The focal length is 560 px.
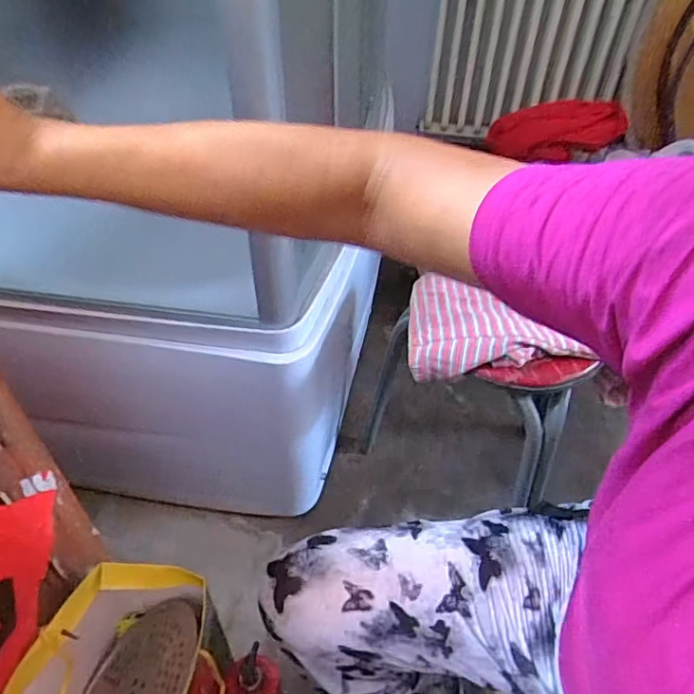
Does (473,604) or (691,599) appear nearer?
(691,599)

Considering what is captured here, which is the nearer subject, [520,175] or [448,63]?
[520,175]

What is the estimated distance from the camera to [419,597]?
19.85 inches

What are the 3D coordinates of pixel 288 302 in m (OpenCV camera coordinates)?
(-0.087, -0.066, 0.830)

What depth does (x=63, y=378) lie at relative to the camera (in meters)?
0.85

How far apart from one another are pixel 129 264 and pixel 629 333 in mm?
729

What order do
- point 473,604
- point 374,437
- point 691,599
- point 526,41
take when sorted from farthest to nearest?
point 526,41 > point 374,437 > point 473,604 > point 691,599

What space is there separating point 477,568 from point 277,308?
0.46 m

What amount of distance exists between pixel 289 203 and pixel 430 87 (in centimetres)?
154.6

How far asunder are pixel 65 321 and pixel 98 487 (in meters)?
0.38

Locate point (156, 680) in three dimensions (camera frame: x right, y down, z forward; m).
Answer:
(-0.210, 0.368, 0.617)

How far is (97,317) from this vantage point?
0.78 m

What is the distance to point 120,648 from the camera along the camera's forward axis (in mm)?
717

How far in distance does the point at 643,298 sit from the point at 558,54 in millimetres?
1665

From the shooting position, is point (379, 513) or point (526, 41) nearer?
point (379, 513)

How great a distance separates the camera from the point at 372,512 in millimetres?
1064

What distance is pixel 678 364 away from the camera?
24.4cm

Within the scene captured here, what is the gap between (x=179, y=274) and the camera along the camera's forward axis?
840 mm

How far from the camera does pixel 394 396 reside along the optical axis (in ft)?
3.96

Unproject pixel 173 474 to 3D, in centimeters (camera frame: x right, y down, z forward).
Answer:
(-30.4, 22.3, 97.5)

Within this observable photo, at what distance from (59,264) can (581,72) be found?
1.52m

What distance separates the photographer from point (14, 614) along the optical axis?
0.58m

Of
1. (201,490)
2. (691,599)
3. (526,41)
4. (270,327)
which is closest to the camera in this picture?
(691,599)
